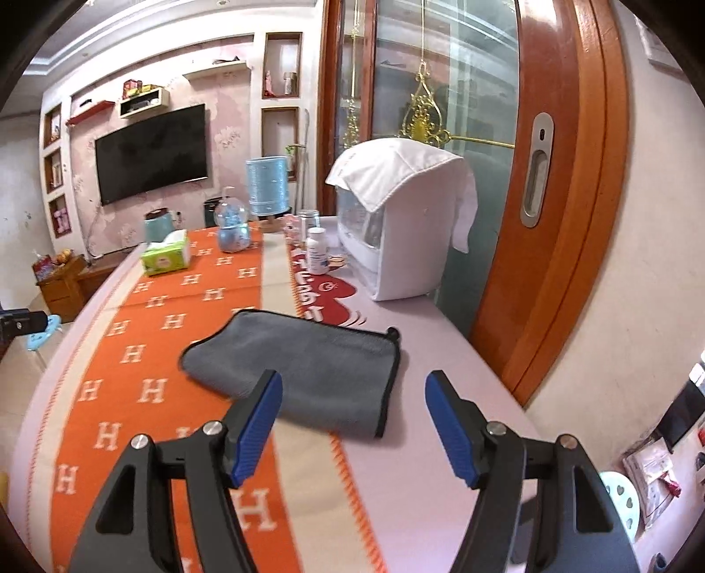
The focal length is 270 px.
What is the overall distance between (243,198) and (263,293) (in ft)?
5.98

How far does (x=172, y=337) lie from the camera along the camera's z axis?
40.6cm

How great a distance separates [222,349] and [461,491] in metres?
0.37

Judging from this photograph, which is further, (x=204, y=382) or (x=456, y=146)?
(x=456, y=146)

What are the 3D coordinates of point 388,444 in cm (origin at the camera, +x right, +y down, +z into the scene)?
(4.1, 16.4, 28.1)

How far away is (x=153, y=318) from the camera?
0.45 meters

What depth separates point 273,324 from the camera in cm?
43.8

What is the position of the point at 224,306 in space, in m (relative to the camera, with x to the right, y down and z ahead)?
(-0.257, 0.008, 0.493)

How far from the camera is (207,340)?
0.38 metres

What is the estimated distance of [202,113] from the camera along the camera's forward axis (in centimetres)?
145.8

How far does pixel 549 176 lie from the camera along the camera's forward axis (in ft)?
0.81

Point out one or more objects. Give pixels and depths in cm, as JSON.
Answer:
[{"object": "grey towel", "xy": [304, 370], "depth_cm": 35.6}]

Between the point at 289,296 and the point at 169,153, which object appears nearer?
the point at 289,296

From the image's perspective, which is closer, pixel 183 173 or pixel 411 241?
pixel 411 241

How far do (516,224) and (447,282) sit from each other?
24.9 cm

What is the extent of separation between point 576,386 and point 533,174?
28.4 cm

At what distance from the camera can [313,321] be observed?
45.6 cm

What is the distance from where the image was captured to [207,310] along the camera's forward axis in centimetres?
48.2
